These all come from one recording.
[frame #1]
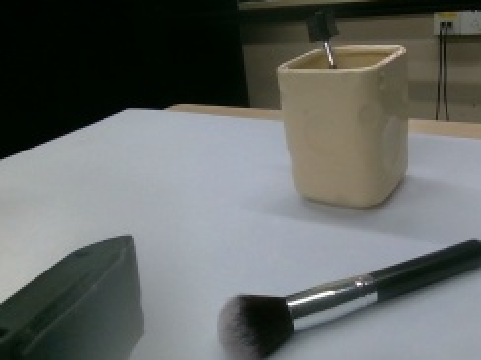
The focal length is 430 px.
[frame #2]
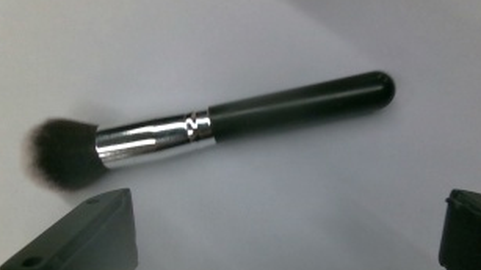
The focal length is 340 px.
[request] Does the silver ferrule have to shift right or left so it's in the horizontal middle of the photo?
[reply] Right.
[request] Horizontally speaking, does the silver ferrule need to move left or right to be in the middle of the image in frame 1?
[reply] Left.
